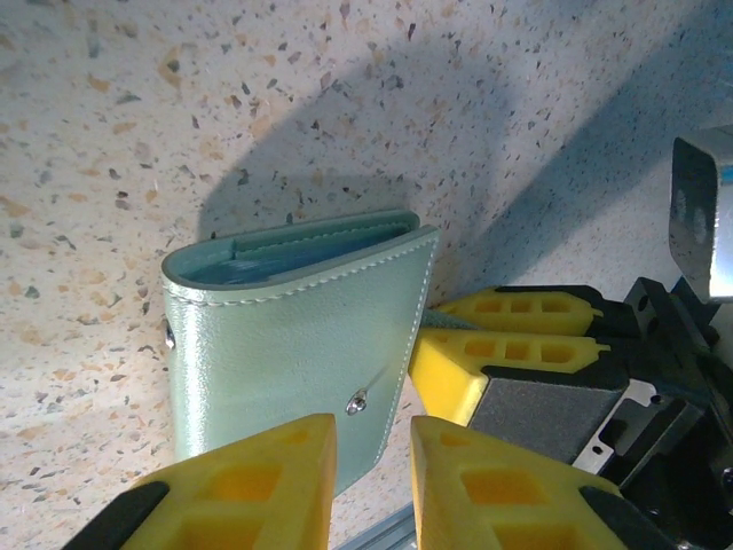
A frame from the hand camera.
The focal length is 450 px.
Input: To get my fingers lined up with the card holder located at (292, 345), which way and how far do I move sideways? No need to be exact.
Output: Measured sideways from the fingers, the position of the card holder located at (292, 345) is 0.02 m to the left.
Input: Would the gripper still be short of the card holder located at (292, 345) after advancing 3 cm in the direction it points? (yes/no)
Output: no
